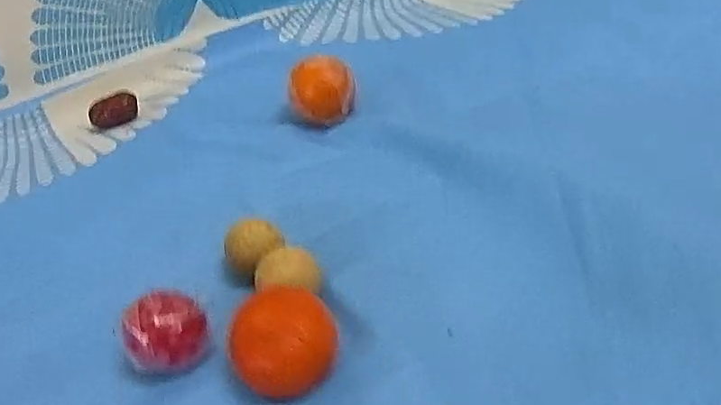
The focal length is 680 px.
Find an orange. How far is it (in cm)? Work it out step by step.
Pixel: (282, 327)
Edges: (238, 377), (325, 307)
Size in pixels = sqrt((325 - 238)**2 + (377 - 307)**2) = 112 px
Actual size ~ 3.6 cm
Depth = focal length * actual size / size in pixels = 680 * 3.6 / 112 = 21.9 cm
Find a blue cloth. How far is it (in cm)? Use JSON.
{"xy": [683, 222], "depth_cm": 26.9}
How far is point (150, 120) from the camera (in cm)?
38.5
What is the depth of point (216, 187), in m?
0.317
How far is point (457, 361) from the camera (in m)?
0.219
